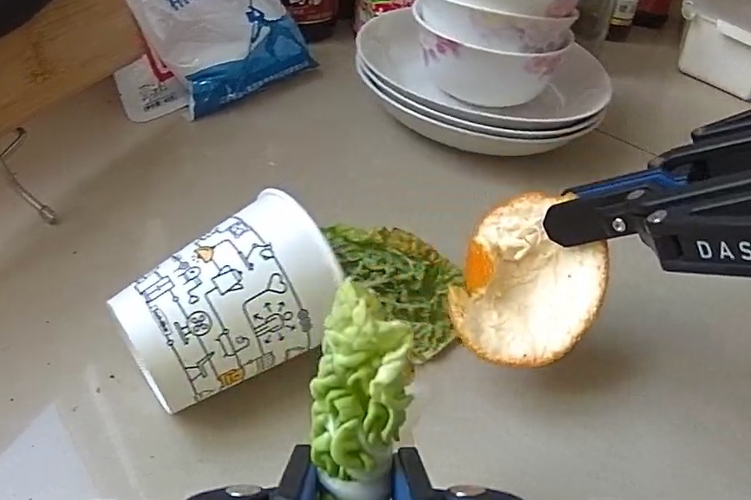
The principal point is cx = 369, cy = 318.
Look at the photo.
Question: Estimate the camera-relative 3D coordinates of the paper cup. Units: inches. Axes: x right, y down, z forward.
Answer: [-1.7, -0.1, 9.3]

